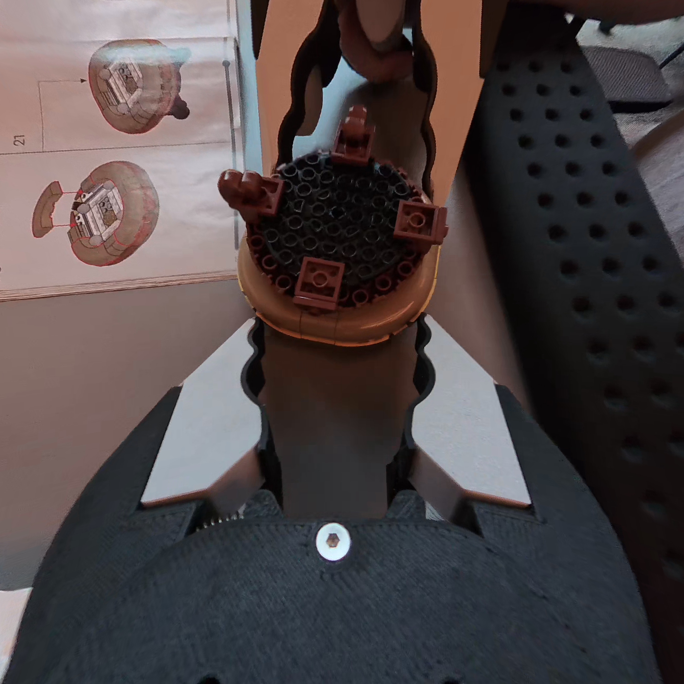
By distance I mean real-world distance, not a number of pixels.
Question: how far is it pixel [535, 405] to pixel [59, 178]
Answer: 12.1 inches.

Question: I need the actual distance from pixel [25, 595] to pixel [226, 210], not the on-screen one.
Answer: 7.6 inches.

Question: Which is closer to the camera if you compare pixel [59, 178] and pixel [535, 405]?
Answer: Pixel [535, 405].

Question: Does pixel [346, 140] lie farther from the camera than pixel [226, 210]?
Answer: No.

Question: the depth at pixel [25, 595]?
Answer: 4.1 inches.

Question: So how far away from us is pixel [522, 108] in this picture?
Answer: 7.1 inches.

